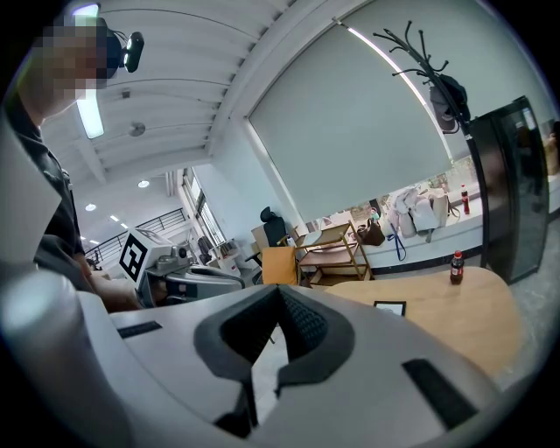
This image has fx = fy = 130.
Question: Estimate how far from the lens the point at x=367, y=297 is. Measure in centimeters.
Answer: 56.3 cm.

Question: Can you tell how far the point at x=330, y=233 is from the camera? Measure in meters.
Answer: 1.167 m.

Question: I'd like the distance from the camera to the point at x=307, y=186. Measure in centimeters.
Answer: 155.7 cm.

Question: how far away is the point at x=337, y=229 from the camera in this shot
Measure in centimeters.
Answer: 114.1 cm.

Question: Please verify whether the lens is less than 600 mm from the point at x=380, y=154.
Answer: Nope.

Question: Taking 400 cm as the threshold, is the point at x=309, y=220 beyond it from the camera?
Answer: Nope.

